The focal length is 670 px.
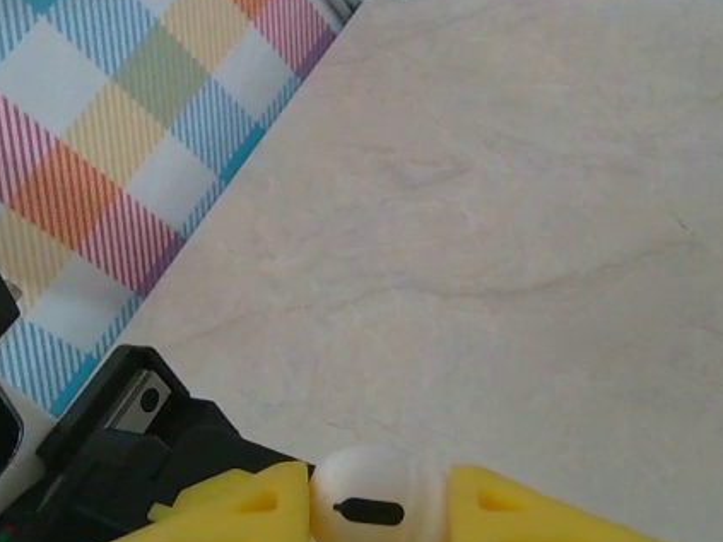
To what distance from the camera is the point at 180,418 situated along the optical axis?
0.173 meters

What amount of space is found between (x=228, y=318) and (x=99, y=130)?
0.272 m

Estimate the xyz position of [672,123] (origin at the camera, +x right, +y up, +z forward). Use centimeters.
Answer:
(22.0, 10.4, 46.6)

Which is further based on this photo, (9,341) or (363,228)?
(9,341)

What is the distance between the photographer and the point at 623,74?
1.706ft

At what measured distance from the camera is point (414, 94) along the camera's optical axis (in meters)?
0.668

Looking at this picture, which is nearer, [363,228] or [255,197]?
[363,228]

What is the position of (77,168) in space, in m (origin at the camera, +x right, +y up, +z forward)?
(-0.307, 0.111, 0.726)

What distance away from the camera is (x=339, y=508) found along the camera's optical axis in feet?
0.274

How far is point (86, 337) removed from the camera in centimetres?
77.1

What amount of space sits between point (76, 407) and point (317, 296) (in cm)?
42.6

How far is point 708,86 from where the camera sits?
467 millimetres

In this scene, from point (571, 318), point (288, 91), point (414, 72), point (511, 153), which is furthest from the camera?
point (288, 91)

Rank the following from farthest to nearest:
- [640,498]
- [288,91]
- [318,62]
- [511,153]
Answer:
1. [288,91]
2. [318,62]
3. [511,153]
4. [640,498]

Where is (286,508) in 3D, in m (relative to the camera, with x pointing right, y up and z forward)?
(-0.009, -0.028, 0.079)

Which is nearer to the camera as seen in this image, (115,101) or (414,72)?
(414,72)

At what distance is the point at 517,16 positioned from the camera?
0.644 m

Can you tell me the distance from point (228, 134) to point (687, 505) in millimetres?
668

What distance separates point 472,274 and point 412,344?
68 millimetres

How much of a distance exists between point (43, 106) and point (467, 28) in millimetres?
444

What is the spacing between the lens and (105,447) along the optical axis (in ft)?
0.473

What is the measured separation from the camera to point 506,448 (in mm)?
406

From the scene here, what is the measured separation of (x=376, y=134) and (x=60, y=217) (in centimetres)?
35.3
